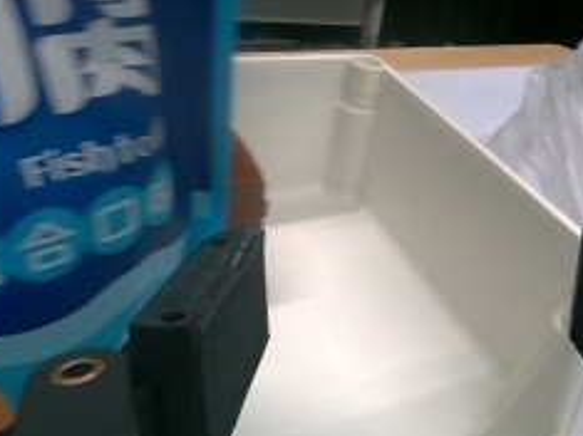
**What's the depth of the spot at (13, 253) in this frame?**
12.1 centimetres.

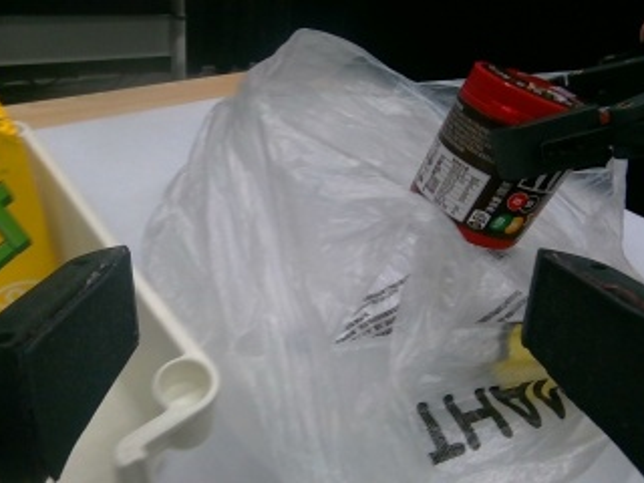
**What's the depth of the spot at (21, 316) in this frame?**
6.2 centimetres.

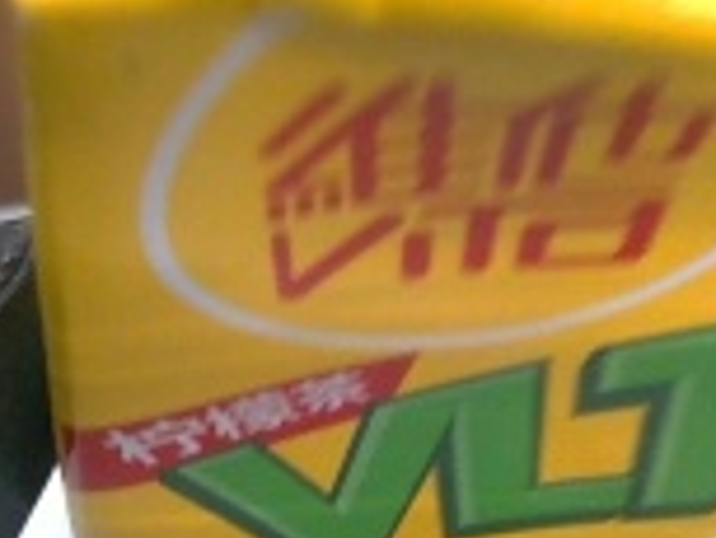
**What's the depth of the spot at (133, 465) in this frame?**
6.9 centimetres.

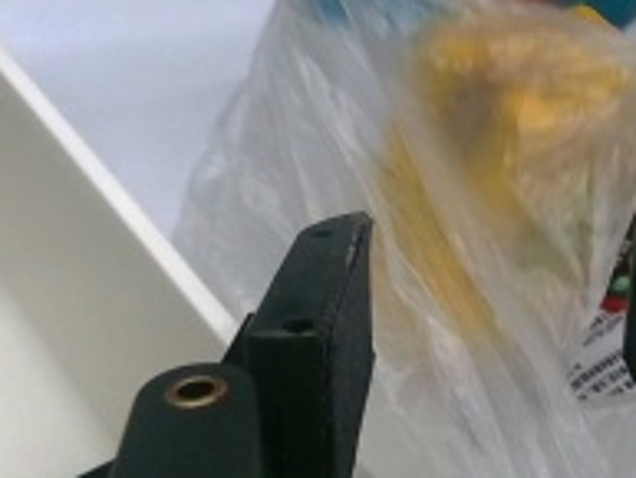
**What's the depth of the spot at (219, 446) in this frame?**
6.4 centimetres.

